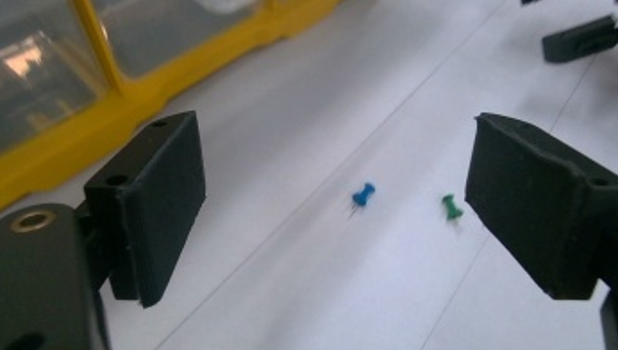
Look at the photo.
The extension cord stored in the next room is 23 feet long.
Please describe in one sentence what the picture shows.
Two push pins, one blue and one green, rest on a white surface between the dark jaws of a gripper, with a yellow-framed container at the upper left.

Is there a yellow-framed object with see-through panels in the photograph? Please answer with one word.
Yes

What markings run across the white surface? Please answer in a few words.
Thin, straight grey lines

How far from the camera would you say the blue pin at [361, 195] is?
approx. 223 mm

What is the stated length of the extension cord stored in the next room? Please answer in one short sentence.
The extension cord is 23 feet long.

